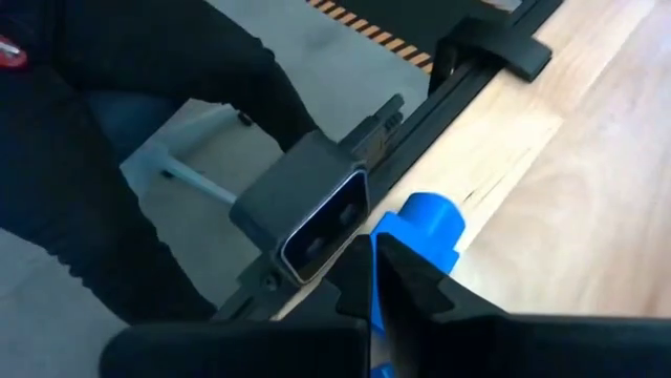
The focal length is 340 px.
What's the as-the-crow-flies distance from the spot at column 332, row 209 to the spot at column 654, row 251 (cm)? About 14.4 centimeters.
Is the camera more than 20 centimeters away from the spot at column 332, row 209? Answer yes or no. No.
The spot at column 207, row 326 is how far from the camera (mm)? About 36 millimeters.
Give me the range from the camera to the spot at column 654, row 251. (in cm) About 14.6 centimeters.
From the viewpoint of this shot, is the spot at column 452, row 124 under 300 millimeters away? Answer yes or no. Yes.
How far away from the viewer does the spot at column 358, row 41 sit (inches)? About 43.6 inches.
